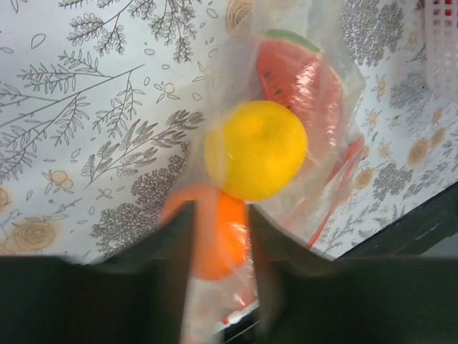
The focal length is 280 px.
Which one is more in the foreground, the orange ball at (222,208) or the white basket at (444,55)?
orange ball
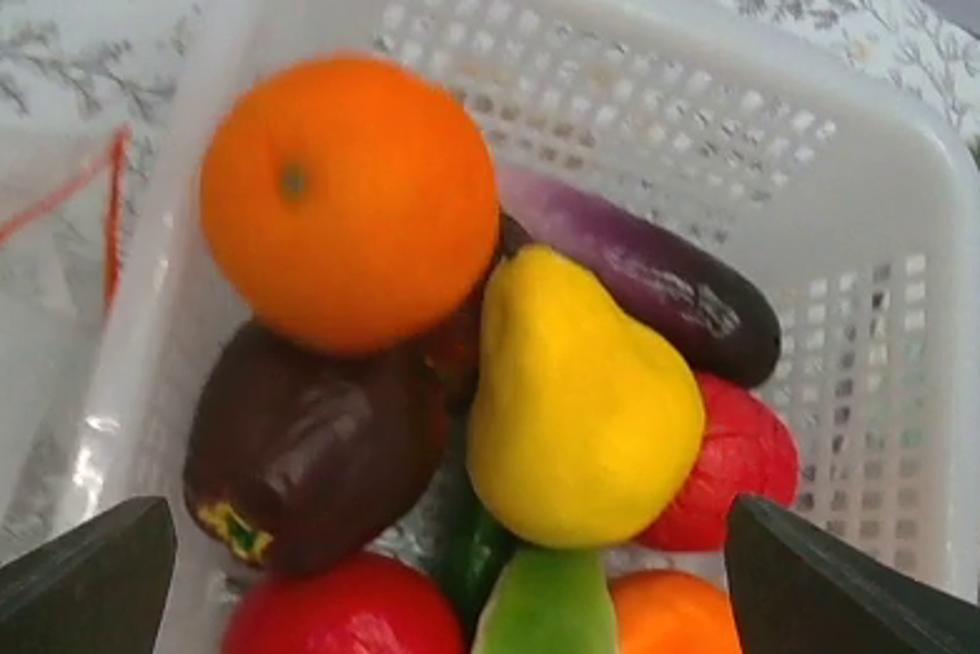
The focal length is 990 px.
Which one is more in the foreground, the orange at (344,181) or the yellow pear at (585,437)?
orange
